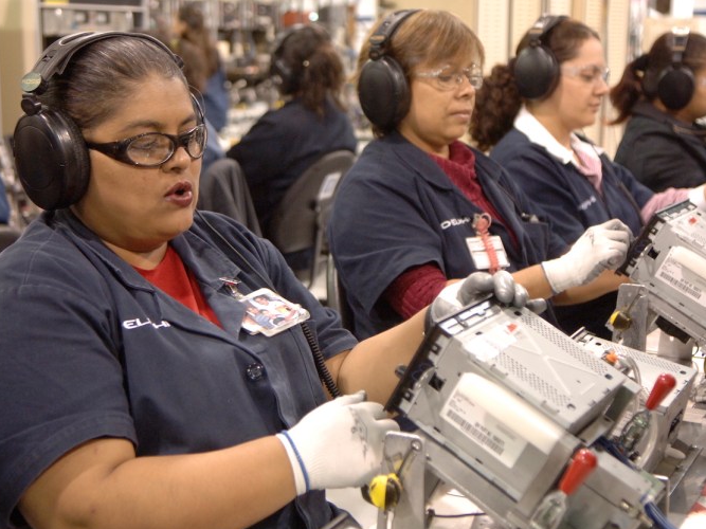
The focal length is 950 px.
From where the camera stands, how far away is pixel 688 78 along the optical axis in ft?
11.0

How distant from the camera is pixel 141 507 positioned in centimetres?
108

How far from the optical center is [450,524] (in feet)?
4.23

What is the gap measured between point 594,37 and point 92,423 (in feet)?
6.99

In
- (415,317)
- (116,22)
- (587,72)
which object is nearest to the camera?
(415,317)

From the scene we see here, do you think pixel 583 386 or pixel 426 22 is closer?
pixel 583 386

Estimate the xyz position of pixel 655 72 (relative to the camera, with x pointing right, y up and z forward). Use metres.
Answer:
(1.08, 0.69, 3.46)

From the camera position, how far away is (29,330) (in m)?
1.11

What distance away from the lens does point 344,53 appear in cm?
666

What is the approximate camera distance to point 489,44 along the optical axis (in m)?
3.90

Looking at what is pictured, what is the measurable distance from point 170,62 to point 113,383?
47 centimetres

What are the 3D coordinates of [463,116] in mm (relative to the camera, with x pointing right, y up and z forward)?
(248, 333, 2162)

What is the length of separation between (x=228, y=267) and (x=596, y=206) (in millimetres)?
1530

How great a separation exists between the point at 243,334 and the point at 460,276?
0.84 metres

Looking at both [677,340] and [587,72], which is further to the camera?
[587,72]

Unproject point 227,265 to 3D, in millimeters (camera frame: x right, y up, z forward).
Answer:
(-194, -1, 1463)

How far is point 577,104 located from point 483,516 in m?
1.68

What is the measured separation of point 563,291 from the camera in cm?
220

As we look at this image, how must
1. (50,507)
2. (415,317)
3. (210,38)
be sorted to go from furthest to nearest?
(210,38)
(415,317)
(50,507)

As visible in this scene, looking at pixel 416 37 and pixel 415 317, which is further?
pixel 416 37

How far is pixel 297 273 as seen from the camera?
148 inches

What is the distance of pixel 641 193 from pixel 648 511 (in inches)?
85.7

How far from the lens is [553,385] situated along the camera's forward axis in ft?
3.47
